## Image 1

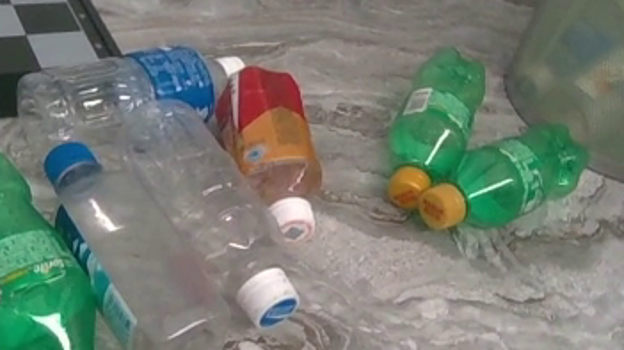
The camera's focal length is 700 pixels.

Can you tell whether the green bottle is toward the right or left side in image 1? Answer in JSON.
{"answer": "right"}
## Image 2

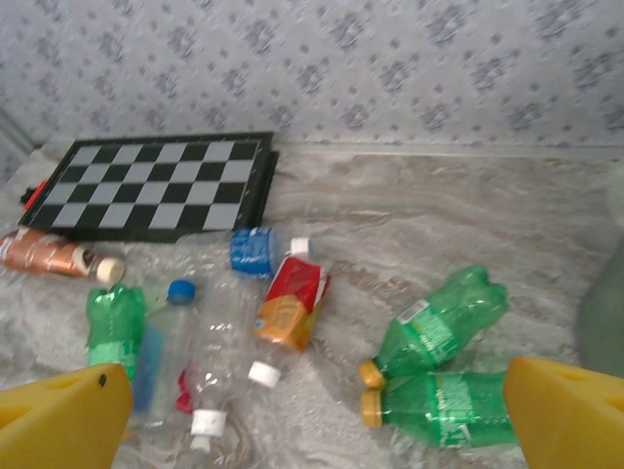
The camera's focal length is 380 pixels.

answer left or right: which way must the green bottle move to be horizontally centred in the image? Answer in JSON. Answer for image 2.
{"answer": "left"}
